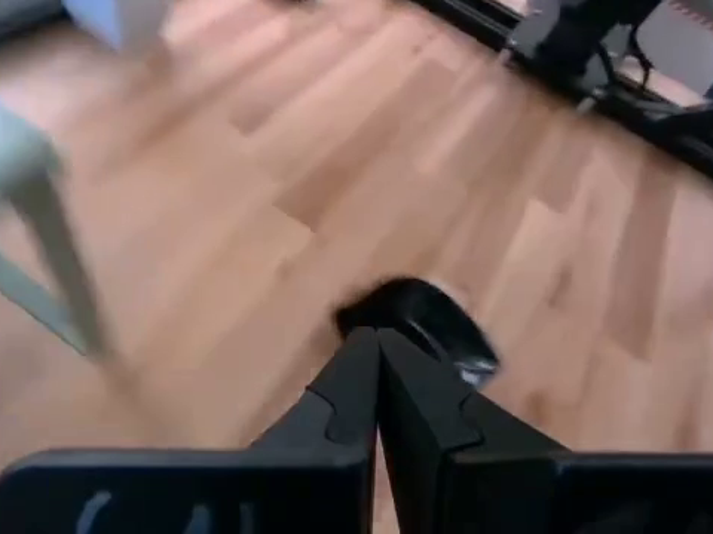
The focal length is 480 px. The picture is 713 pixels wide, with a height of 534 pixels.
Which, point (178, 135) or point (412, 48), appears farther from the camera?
point (412, 48)

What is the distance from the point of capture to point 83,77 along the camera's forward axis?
1.202 ft

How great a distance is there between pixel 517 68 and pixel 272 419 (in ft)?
1.625

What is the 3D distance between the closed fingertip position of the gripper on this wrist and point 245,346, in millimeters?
195

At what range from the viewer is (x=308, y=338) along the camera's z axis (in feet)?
0.993

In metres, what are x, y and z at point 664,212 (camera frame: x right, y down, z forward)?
(0.311, -0.055, 0.495)

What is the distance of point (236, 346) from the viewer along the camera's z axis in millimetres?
286

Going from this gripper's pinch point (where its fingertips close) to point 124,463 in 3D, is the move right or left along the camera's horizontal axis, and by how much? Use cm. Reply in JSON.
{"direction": "left", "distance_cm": 2.2}

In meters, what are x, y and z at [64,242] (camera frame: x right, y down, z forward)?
(-0.110, -0.009, 0.176)

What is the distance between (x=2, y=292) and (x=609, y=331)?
1.371 feet

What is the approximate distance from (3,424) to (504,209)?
1.258ft

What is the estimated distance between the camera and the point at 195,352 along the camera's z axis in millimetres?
277

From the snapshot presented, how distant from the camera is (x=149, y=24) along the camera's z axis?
0.387 m

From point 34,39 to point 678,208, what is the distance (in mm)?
616

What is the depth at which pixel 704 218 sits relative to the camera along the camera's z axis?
51.0 cm

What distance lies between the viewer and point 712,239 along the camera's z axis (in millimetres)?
493

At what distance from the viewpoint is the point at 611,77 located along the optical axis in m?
0.552

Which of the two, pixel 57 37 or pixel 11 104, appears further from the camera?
pixel 57 37

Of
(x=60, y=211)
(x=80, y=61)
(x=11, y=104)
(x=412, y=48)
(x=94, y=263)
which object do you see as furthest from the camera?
(x=412, y=48)

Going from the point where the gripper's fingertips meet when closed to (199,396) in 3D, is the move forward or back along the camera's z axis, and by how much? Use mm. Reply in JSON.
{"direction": "forward", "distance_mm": 154}

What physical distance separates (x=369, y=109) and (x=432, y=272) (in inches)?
7.05

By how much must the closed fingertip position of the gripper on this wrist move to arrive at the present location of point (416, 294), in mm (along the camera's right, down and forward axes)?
(33, -2, 202)

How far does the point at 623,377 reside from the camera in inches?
14.21

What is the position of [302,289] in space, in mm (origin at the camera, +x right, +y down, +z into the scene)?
(-37, 15, 321)

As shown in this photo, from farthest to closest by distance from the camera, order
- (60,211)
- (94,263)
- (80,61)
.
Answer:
(80,61), (94,263), (60,211)

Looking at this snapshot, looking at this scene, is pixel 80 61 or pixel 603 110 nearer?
pixel 80 61

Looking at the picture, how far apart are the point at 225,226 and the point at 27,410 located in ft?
0.519
